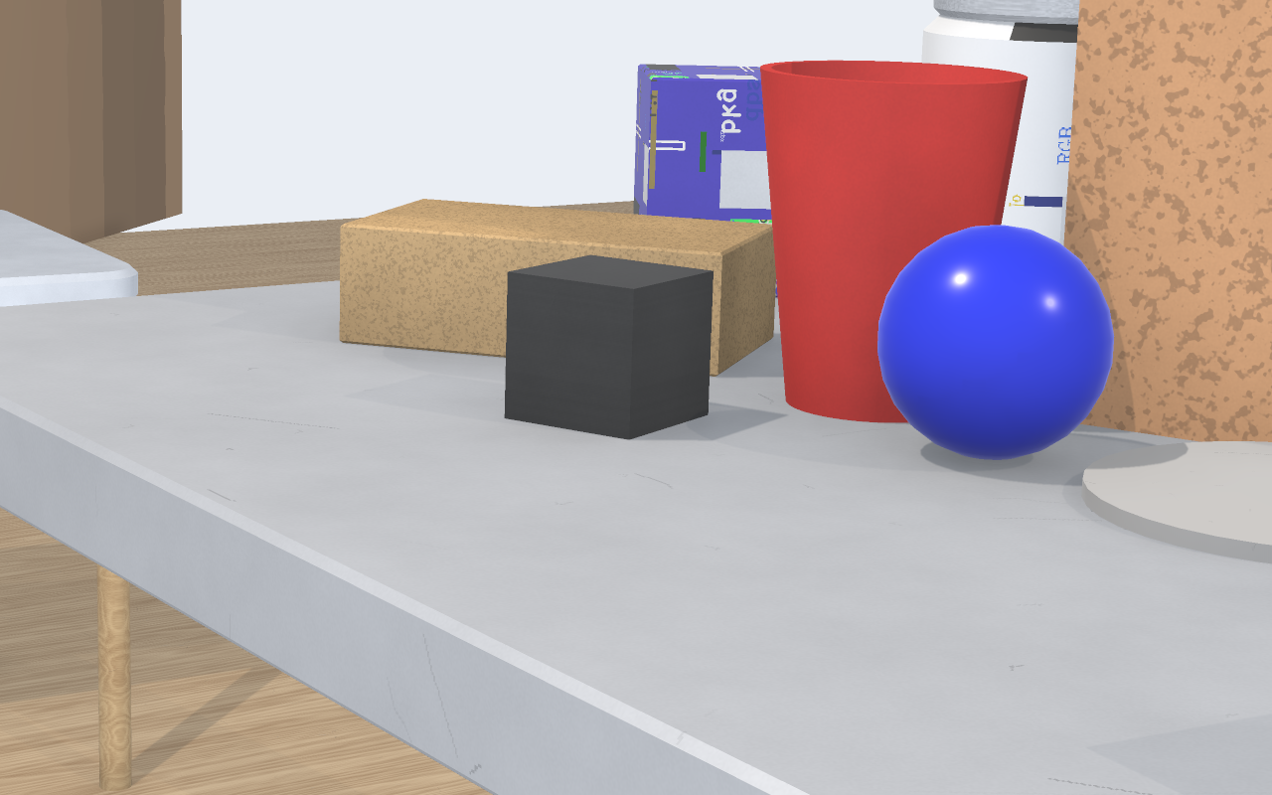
Q: If I drew a straight line from the ball at 995,342 to the spot at 300,677, how long would it be?
A. 3.8 inches
B. 7.1 inches
A: B
Q: Report the depth value at the spot at 1081,280.
A. 24.2 inches
B. 46.6 inches
A: A
Q: Could you tell me how far apart the cup at 872,203 and the cube at 608,345 really are?
A. 3.0 inches
B. 4.9 inches
A: A
